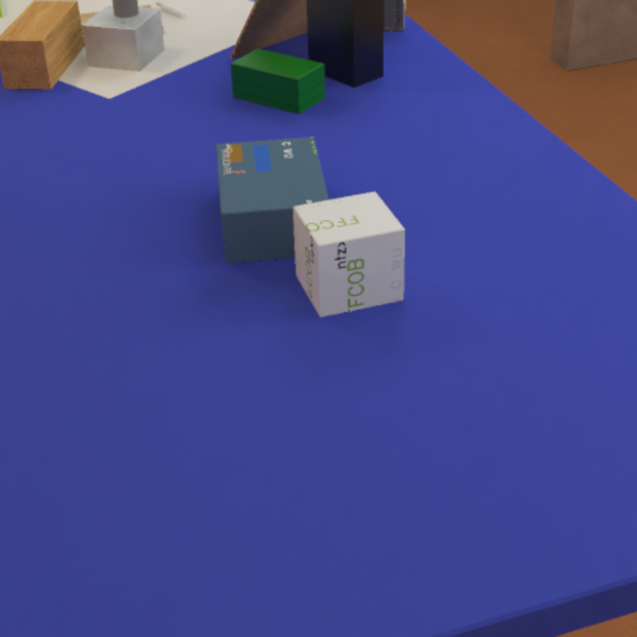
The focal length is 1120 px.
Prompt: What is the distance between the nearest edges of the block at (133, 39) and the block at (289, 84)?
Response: Around 13 centimetres

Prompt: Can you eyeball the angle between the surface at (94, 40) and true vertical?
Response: Around 0°

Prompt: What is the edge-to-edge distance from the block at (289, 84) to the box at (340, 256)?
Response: Around 28 centimetres

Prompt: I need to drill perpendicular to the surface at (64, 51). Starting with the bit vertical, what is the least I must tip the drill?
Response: Around 90°

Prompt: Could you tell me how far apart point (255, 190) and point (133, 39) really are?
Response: Around 39 centimetres

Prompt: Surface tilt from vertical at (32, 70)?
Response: Around 0°

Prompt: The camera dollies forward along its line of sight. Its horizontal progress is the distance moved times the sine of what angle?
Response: Around 56°

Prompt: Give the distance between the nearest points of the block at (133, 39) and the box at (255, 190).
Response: Around 30 centimetres

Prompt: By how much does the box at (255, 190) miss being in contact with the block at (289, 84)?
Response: Around 14 centimetres

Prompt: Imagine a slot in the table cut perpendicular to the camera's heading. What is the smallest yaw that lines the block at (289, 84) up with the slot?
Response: Around 34°

